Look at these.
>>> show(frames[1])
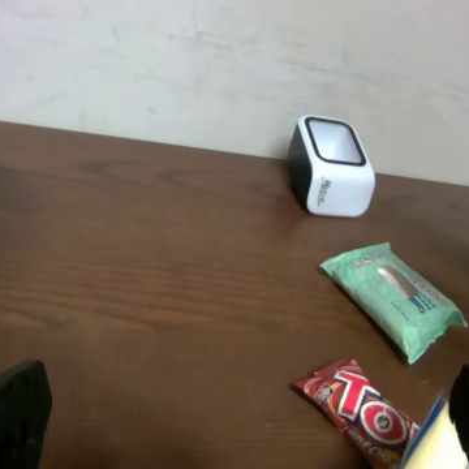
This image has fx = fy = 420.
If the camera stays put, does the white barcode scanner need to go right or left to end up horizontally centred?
left
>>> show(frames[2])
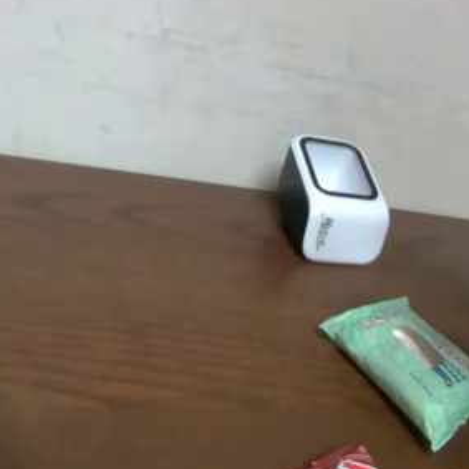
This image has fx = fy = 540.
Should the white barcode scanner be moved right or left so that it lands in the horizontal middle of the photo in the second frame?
left
